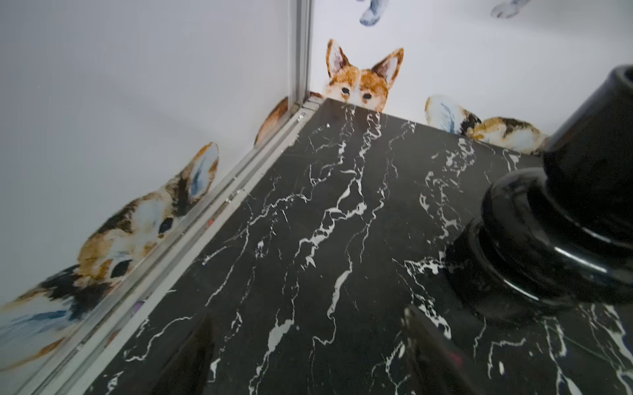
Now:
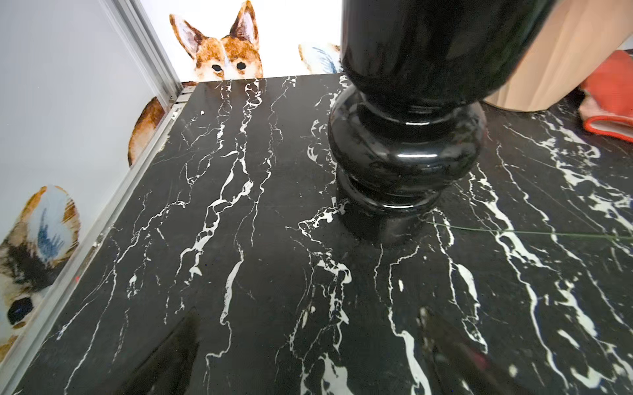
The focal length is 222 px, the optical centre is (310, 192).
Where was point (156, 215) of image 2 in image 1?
[282, 198]
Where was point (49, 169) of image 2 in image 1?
[215, 129]
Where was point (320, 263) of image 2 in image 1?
[422, 307]
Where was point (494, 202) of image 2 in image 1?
[619, 335]
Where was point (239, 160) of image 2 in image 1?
[356, 181]
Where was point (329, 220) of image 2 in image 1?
[435, 272]
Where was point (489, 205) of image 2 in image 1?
[613, 335]
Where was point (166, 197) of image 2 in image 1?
[292, 187]
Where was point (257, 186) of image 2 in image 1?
[370, 211]
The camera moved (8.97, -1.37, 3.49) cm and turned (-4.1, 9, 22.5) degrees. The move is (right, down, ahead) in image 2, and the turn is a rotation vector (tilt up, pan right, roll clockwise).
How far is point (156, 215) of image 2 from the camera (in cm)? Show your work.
In image 1: (282, 198)
Lens distortion: small
With the camera's turn undone = (282, 198) rotated by (4.1, -9, -22.5) degrees = (248, 200)
Disparity in x = 248 - 156 = 92 px
Pixels from centre = 248 - 310 = -62 px
Depth = (focal length * move right - pixels from centre * move ahead) / disparity = (222 * 8.97 - (-62) * 3.49) / 92 = (1991.34 - (-216.38)) / 92 = 2207.72 / 92 = 24.0 cm
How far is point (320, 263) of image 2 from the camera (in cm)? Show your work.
In image 1: (422, 307)
Lens distortion: small, but non-square pixels can throw off triangulation
Depth by eye ≈ 19.4 cm
